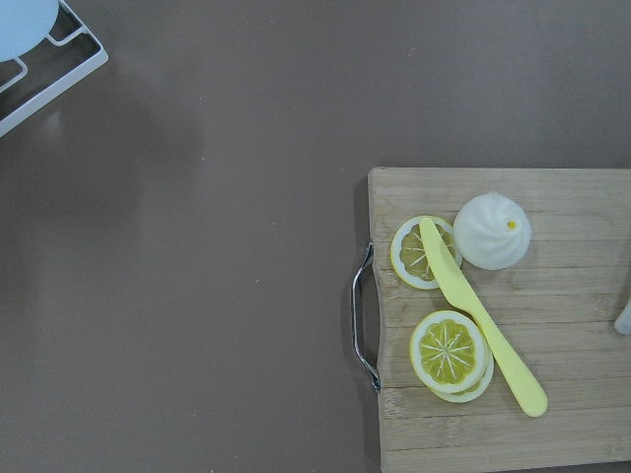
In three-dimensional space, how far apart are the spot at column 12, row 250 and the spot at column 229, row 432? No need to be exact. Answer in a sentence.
They're about 214 millimeters apart.
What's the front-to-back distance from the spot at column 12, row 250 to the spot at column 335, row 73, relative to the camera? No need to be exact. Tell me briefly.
55 millimeters behind.
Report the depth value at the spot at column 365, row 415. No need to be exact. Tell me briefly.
Roughly 352 millimeters.
